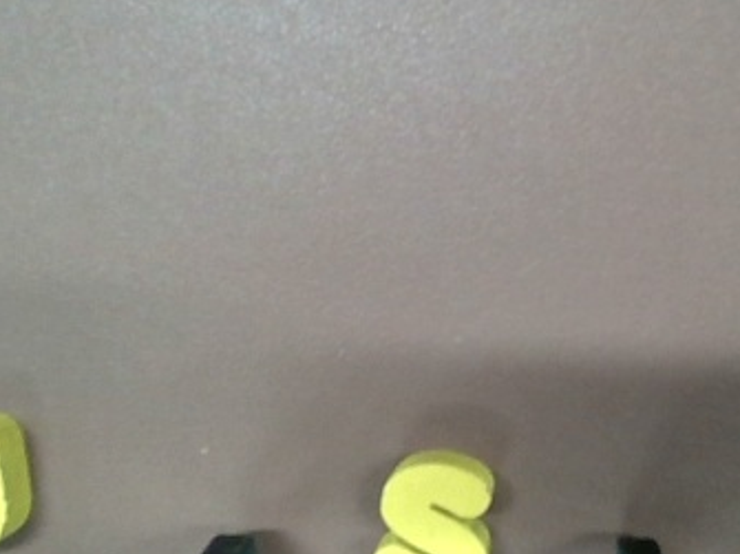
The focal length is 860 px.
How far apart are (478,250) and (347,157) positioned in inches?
1.12

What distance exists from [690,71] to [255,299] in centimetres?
8.7

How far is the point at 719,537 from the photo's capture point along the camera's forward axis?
5.76 inches

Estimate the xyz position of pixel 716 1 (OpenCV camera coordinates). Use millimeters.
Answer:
(59, -48, 139)

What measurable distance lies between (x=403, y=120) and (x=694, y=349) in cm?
6.6

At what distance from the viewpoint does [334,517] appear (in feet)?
0.525

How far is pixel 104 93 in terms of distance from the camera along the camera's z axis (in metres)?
0.162

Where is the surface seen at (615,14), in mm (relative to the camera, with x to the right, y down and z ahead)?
(42, -46, 143)

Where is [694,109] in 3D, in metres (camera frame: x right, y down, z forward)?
(0.056, -0.029, 0.141)

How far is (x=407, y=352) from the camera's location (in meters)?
0.155

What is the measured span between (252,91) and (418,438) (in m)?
0.069

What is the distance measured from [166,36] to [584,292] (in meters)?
0.087

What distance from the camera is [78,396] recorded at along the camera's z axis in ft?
0.549

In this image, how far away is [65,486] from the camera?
0.170 meters

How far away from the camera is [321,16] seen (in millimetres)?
153

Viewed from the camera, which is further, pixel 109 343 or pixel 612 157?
pixel 109 343

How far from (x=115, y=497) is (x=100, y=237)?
49 millimetres

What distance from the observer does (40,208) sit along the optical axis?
166 millimetres

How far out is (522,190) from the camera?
5.83 inches
